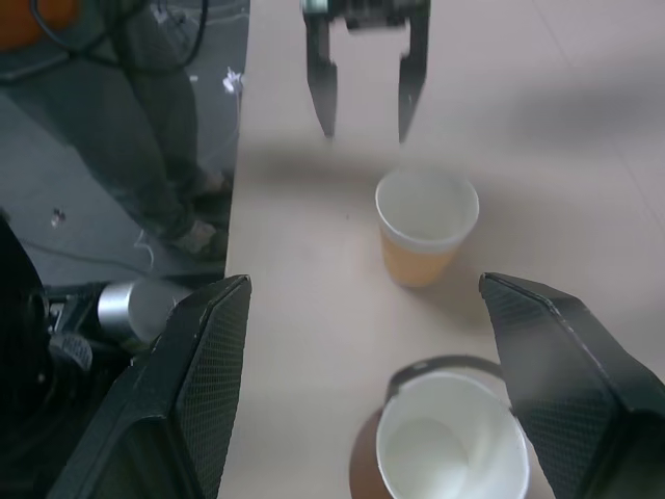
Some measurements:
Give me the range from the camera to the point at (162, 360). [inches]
~2.6 inches
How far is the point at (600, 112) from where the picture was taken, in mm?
~428 millimeters
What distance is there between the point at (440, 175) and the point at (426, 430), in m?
~0.182 meters
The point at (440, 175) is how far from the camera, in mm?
~301 millimeters
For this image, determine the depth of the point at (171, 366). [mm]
~64 millimeters
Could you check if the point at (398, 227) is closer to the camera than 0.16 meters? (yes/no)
no
